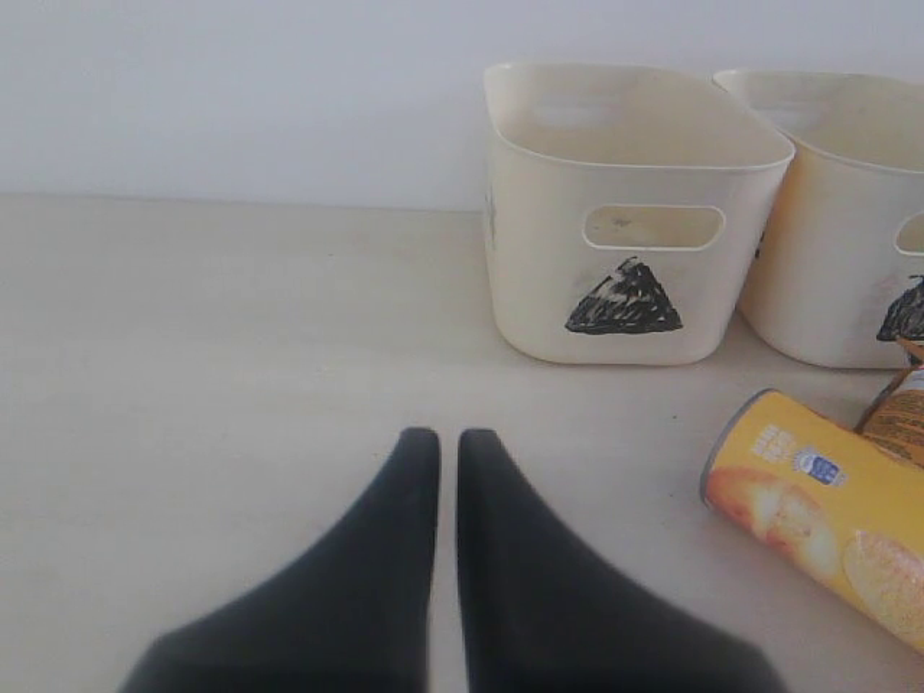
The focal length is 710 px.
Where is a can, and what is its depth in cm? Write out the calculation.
Pixel: (794, 477)
Endpoints: (802, 571), (885, 452)
Size in pixels = √((885 − 802)² + (571 − 452)²) = 145 px
Real size ≈ 6.1 cm
Depth = focal length × real size / size in pixels = 710 × 6.1 / 145 = 29.9 cm
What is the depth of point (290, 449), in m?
0.373
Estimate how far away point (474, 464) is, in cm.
10.1
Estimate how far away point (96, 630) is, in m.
0.281
